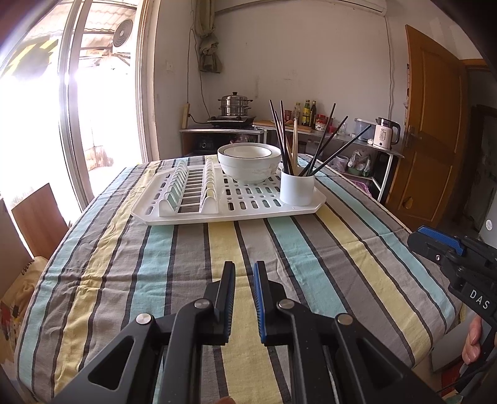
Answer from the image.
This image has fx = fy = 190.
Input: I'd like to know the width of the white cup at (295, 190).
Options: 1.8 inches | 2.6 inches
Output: 2.6 inches
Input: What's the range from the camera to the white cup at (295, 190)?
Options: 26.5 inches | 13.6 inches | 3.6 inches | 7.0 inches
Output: 13.6 inches
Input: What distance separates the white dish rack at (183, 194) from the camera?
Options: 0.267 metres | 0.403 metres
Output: 0.403 metres
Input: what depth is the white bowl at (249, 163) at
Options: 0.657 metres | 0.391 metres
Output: 0.391 metres
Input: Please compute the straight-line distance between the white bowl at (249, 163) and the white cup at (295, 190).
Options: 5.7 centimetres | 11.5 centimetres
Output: 11.5 centimetres
